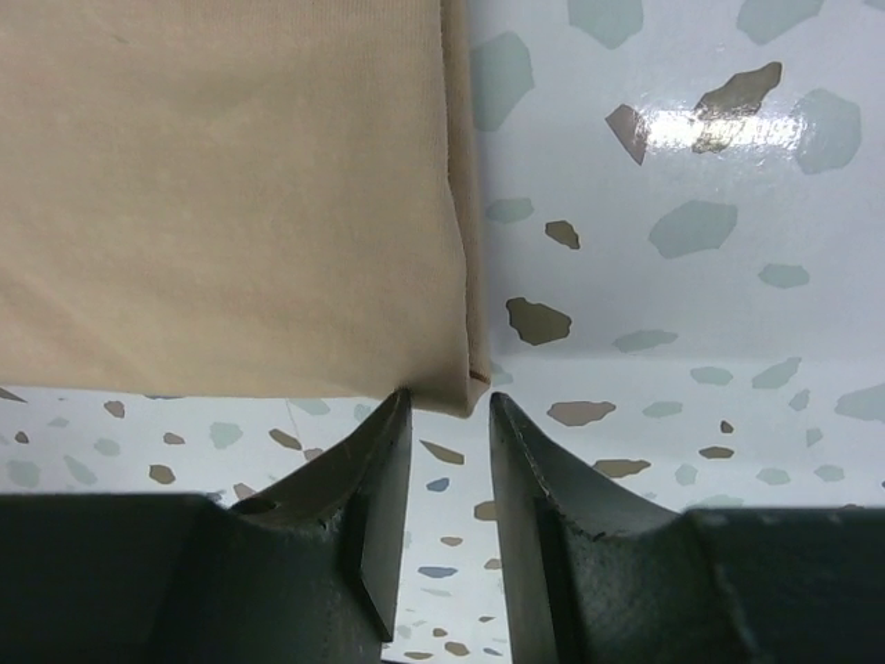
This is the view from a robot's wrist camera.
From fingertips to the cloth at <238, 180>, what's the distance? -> That's about 78 millimetres.
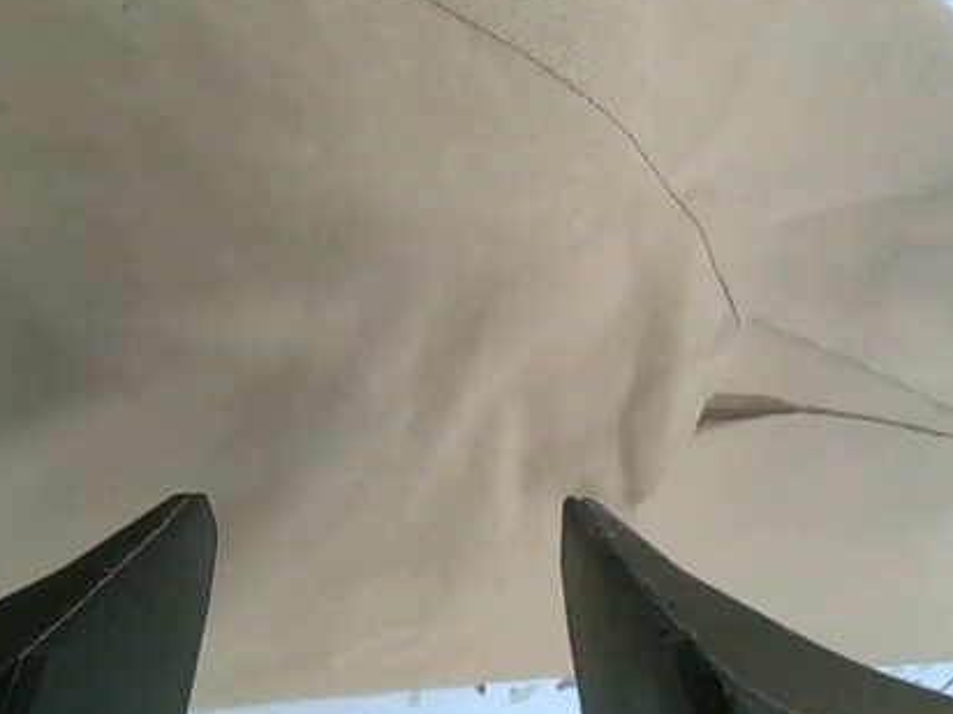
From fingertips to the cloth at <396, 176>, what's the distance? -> That's about 77 millimetres.
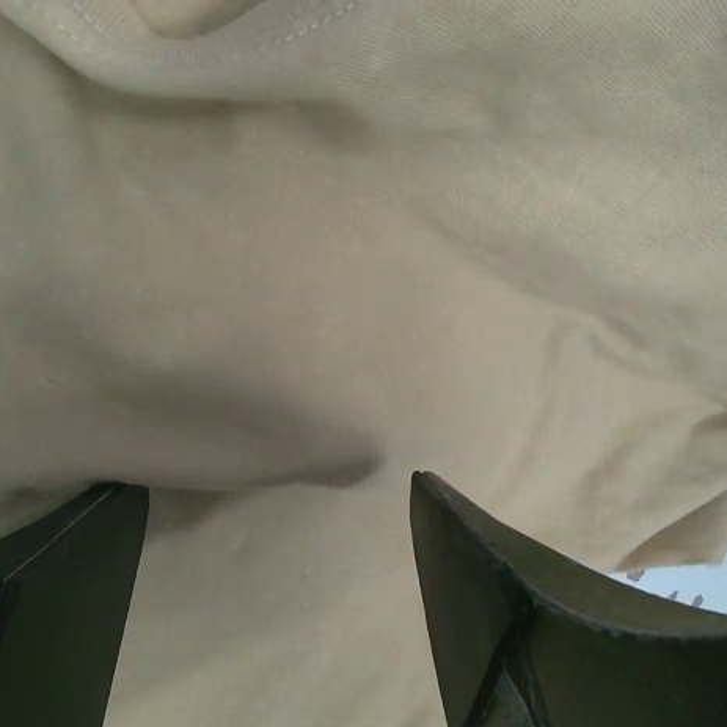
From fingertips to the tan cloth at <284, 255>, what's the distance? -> That's about 55 millimetres.
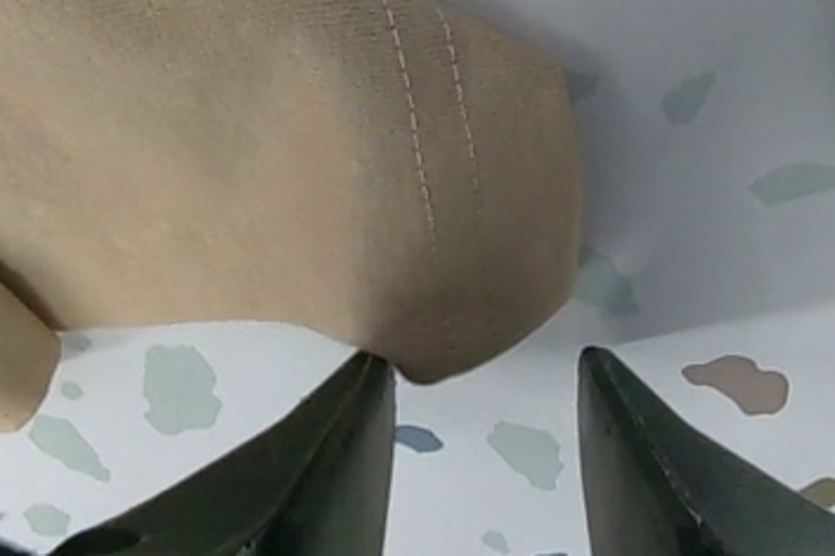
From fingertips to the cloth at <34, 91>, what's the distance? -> That's about 77 millimetres.
